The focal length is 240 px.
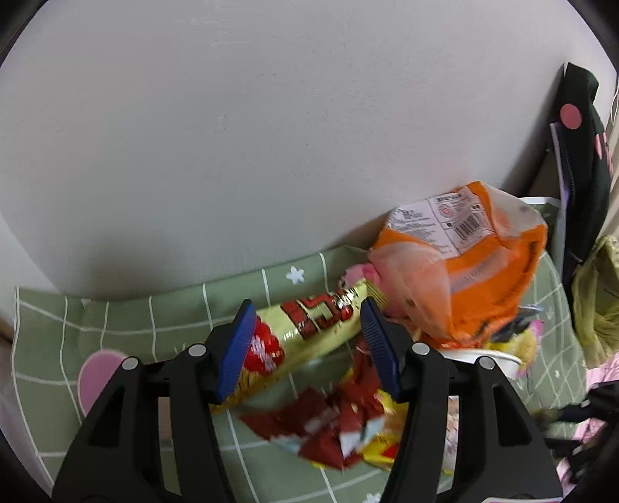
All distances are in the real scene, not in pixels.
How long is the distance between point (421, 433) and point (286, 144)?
15.2cm

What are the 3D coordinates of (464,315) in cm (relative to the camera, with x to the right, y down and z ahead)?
(11.2, 4.8, 13.6)

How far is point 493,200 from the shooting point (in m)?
0.178

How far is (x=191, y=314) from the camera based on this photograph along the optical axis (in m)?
0.164

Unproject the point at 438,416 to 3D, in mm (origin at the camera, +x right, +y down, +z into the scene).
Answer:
(33, 42, 41)

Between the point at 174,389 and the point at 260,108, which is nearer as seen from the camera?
the point at 174,389

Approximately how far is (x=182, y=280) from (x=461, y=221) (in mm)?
260

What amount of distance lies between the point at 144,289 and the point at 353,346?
0.624 ft

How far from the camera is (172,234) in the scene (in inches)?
6.30

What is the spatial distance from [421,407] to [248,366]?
9.7 cm

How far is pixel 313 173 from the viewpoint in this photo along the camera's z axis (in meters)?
0.162

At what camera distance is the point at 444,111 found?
0.144 meters

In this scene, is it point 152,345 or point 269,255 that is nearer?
point 152,345

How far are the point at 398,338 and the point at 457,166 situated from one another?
20.6 centimetres

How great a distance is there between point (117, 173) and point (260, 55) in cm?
10.9

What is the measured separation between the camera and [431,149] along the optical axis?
0.566 feet

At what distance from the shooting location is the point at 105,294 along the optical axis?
0.168 metres

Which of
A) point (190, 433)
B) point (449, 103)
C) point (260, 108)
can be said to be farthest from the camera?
point (449, 103)

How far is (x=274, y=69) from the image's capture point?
99mm

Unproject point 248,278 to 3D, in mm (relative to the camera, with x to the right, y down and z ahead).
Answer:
(-47, 25, 188)

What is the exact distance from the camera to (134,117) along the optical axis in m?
0.089

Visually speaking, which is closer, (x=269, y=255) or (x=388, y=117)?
(x=388, y=117)

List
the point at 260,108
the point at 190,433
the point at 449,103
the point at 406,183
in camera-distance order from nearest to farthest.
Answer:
the point at 190,433 < the point at 260,108 < the point at 449,103 < the point at 406,183
